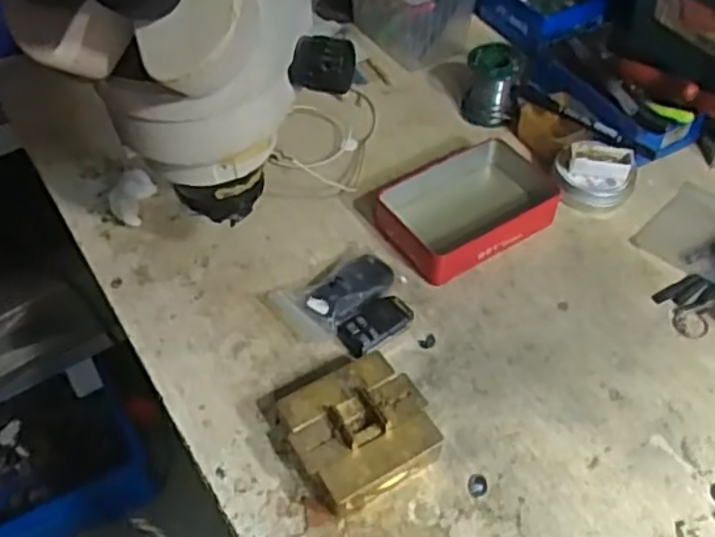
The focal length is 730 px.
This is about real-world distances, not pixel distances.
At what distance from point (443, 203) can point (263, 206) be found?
153mm

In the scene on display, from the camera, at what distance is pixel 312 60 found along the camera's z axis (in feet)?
1.38

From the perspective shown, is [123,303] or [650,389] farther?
[123,303]

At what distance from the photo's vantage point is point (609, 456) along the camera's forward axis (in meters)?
0.47

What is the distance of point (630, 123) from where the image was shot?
605 mm

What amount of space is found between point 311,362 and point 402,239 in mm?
126

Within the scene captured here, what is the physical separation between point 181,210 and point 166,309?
101 mm

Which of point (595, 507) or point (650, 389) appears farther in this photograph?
point (650, 389)

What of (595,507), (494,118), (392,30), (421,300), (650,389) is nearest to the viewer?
(595,507)

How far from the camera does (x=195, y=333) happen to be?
21.43 inches

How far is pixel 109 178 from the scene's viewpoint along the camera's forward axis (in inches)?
25.31

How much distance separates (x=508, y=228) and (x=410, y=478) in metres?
0.21

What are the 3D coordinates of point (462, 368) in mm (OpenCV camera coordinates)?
(74, 71, 517)

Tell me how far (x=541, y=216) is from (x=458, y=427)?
0.19m

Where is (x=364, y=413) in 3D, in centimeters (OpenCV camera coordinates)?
(0.5, 9.4, 47.4)

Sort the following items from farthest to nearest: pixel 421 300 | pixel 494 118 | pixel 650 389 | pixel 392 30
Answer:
pixel 392 30
pixel 494 118
pixel 421 300
pixel 650 389

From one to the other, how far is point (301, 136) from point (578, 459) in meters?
0.37

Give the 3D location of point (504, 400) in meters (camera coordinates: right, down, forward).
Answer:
(0.101, 0.090, 0.502)

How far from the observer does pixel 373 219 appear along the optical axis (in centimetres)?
62.3

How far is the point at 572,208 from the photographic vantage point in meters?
0.61

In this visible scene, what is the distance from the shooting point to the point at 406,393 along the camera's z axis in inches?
18.78

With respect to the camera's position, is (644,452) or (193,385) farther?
(193,385)

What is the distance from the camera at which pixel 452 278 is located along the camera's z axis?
0.57 m
